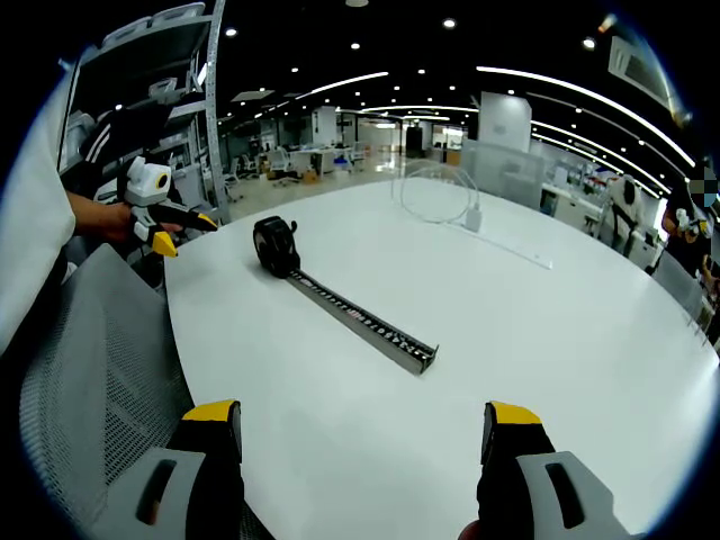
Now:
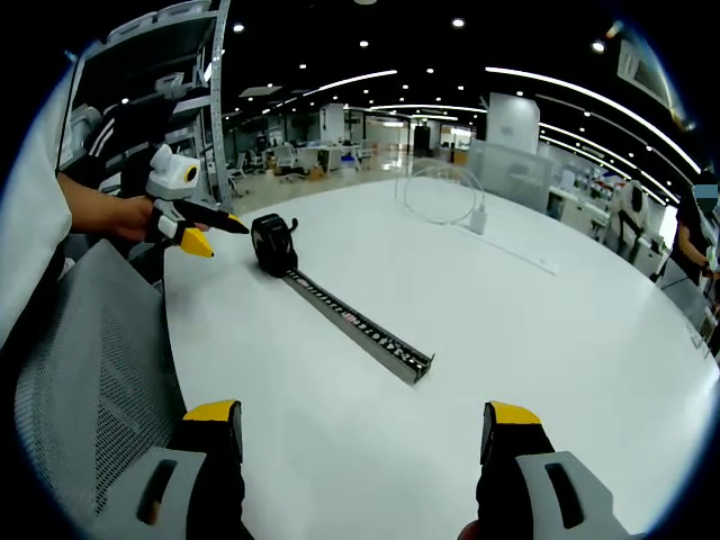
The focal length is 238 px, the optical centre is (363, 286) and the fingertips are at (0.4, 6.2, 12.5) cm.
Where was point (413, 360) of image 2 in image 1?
[418, 352]
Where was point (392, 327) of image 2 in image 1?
[395, 322]
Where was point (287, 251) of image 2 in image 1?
[290, 252]
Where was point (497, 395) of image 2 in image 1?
[497, 394]
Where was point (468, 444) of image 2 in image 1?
[468, 443]
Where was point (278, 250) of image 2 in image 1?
[281, 251]
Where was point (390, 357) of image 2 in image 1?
[396, 350]
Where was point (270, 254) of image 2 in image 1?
[273, 256]
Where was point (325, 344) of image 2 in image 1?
[328, 342]
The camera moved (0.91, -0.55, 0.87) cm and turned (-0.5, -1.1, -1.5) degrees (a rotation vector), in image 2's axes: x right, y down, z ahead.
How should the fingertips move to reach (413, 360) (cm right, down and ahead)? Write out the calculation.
In image 1: (418, 352)
Lens distortion: small
Corrected for the turn = (418, 352) rotated by (0.5, 1.1, 1.5) degrees = (421, 352)
Disparity in x = 421 - 413 = 8 px, too small to triangulate
Depth by eye ≈ 20.7 cm
Right of the camera ≈ 4.5 cm
Down from the camera ≈ 6.7 cm
Offset = (right, down, depth) - fingertips = (4.5, 6.7, 20.7) - (0.4, 6.2, 12.5) = (4.1, 0.5, 8.2) cm
Between the fingers? no
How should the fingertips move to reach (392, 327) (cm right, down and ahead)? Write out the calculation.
In image 1: (395, 322)
Lens distortion: small
Corrected for the turn = (395, 322) rotated by (0.5, 1.1, 1.5) degrees = (399, 321)
Disparity in x = 399 - 392 = 7 px, too small to triangulate
Depth by eye ≈ 25.9 cm
Right of the camera = (x - centre x) · depth / focal length = (392 - 363) · 25.9 / 238 = 3.2 cm
Down from the camera = (y - centre y) · depth / focal length = (327 - 286) · 25.9 / 238 = 4.5 cm
Offset = (right, down, depth) - fingertips = (3.2, 4.5, 25.9) - (0.4, 6.2, 12.5) = (2.8, -1.7, 13.4) cm
Between the fingers? no
